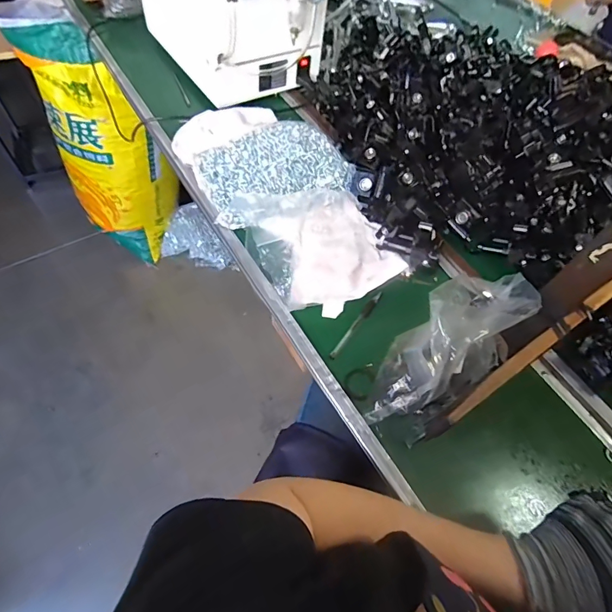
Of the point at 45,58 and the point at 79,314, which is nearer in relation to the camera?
the point at 45,58

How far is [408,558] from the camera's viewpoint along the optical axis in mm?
262

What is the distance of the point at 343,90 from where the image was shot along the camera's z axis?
2.517 feet

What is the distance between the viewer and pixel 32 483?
110.3 centimetres

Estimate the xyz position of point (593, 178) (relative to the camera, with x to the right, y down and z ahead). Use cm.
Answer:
(46.0, -20.2, 64.3)

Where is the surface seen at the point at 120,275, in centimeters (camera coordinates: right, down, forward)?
(-64.7, -10.1, 142.5)

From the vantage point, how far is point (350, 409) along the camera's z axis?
0.482m

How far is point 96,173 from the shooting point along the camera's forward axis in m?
1.201

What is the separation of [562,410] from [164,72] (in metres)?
0.895

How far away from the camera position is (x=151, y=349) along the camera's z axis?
4.533 feet

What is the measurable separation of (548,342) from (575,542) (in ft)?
0.695

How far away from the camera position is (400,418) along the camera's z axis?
0.476 m

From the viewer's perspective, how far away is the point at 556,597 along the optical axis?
28.6 centimetres

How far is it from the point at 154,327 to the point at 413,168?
1081 mm

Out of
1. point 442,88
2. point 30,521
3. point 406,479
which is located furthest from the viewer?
point 30,521

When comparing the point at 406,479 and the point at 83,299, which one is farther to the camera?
the point at 83,299

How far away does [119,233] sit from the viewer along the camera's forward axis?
4.796 ft

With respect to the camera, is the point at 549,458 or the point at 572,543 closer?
the point at 572,543

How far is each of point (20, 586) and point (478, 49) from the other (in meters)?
1.607

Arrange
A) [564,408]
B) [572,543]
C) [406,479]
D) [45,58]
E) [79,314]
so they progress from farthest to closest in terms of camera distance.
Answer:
[79,314] → [45,58] → [564,408] → [406,479] → [572,543]

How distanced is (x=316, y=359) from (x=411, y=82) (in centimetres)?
55.1

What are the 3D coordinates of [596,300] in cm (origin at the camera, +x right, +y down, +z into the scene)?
(35.2, -0.6, 48.1)

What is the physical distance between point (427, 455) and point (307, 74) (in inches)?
28.24
